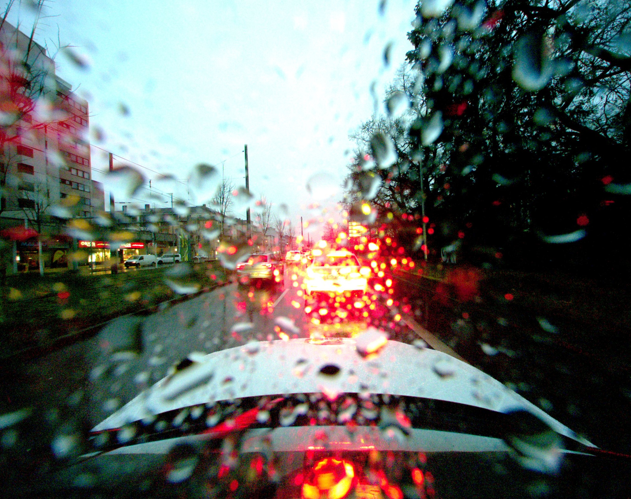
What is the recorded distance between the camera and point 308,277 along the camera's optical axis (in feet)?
21.3

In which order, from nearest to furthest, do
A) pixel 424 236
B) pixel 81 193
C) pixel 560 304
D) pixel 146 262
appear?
pixel 560 304, pixel 424 236, pixel 146 262, pixel 81 193

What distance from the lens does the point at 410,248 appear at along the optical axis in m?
16.9

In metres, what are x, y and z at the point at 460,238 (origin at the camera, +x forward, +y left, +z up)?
(12.81, -7.90, 0.59)

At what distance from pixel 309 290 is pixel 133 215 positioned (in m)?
35.3

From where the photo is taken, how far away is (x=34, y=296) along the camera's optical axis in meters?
8.85

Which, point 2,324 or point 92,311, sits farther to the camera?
point 92,311

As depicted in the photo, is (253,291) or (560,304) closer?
(560,304)

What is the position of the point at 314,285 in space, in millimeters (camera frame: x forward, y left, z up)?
(6415, 16, -952)

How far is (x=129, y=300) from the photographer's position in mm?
7264

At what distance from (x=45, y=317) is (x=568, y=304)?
10.8m

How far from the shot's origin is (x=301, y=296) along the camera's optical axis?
641 centimetres

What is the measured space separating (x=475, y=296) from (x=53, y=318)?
1054 centimetres

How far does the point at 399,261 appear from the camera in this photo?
1433 centimetres

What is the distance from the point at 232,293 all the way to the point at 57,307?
4.42 metres

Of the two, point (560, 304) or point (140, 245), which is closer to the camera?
point (560, 304)

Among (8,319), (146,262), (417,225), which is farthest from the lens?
(146,262)

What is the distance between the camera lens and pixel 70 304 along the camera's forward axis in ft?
23.5

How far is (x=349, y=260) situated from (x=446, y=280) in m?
4.73

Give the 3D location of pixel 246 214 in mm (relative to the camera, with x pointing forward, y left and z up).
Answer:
(19411, 5514, 2782)

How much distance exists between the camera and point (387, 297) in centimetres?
626

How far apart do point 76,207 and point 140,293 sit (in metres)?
59.4

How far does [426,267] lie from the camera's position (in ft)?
34.6
